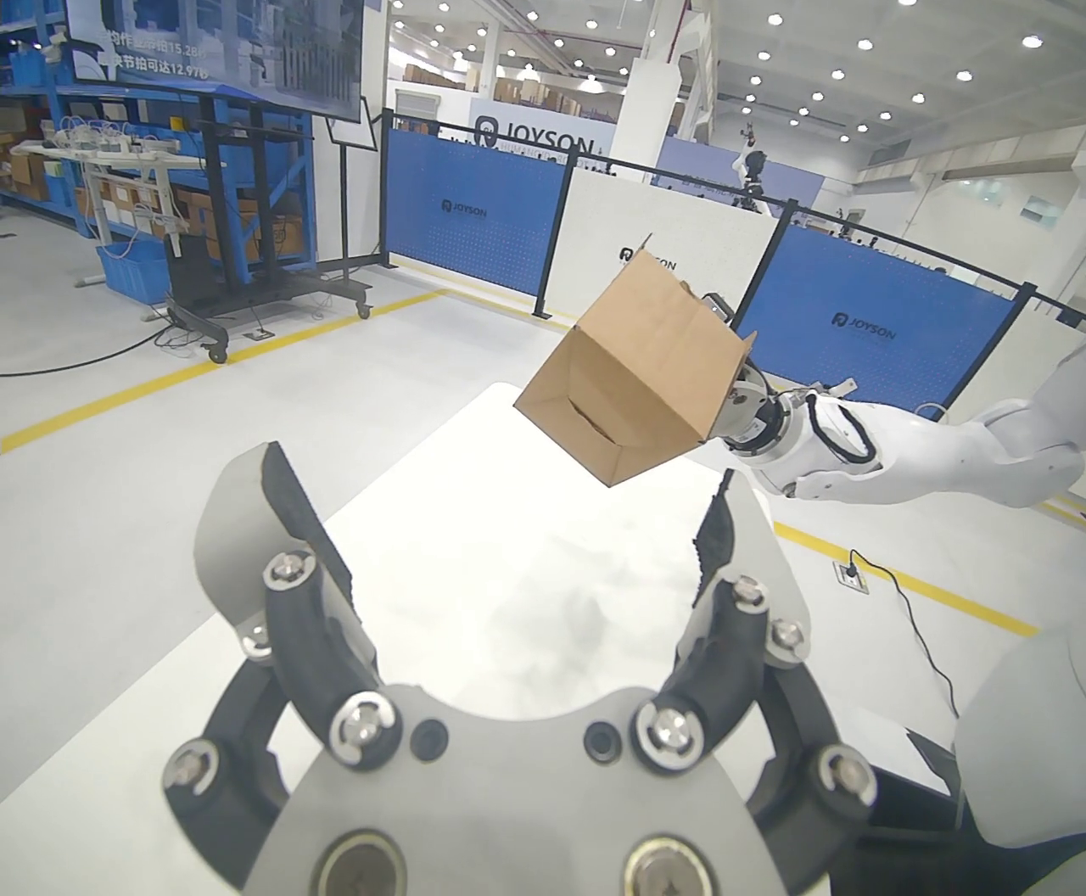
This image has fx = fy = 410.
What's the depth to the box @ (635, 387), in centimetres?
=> 18.2 centimetres
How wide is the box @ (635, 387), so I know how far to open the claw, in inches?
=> 3.0 inches
